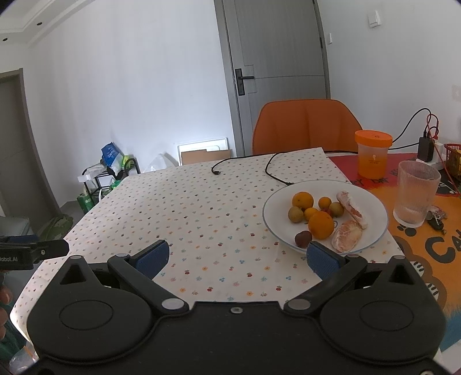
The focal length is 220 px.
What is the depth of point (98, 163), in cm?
193.7
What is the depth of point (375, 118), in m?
1.002
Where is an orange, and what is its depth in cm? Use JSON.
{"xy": [320, 224], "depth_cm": 29.0}
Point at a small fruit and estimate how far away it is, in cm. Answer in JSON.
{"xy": [295, 214], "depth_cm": 33.7}
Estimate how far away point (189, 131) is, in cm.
180.7
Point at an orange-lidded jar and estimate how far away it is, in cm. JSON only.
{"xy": [373, 143], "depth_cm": 40.9}
